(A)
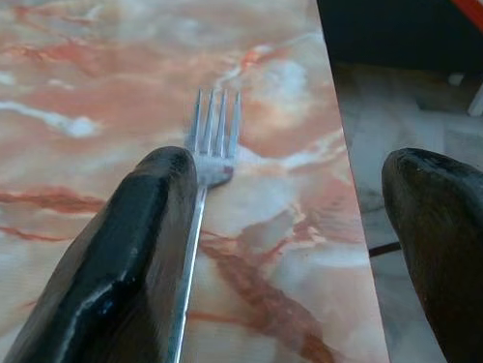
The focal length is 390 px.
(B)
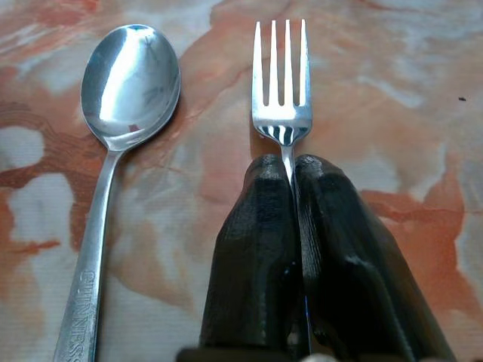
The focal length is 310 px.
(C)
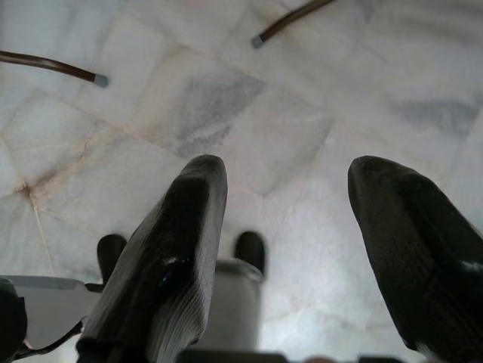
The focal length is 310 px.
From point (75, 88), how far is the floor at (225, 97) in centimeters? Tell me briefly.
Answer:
The distance of point (75, 88) from the floor at (225, 97) is about 36.2 cm.
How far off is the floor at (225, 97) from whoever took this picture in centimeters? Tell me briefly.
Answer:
Relative to the camera, the floor at (225, 97) sits at a depth of 70.9 cm.
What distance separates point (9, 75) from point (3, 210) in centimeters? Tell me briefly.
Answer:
The real-world distance between point (9, 75) and point (3, 210) is approximately 32.6 cm.
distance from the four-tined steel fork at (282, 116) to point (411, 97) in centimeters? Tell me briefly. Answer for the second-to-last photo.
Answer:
The four-tined steel fork at (282, 116) and point (411, 97) sit about 6.1 cm from each other.
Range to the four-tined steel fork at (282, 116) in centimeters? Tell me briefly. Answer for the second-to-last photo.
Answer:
From the lens, the four-tined steel fork at (282, 116) is about 13.2 cm away.
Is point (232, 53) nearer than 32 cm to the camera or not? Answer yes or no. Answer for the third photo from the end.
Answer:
Yes
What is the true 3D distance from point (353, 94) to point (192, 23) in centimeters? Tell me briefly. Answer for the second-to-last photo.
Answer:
The vector from point (353, 94) to point (192, 23) has a length of 9.8 cm.
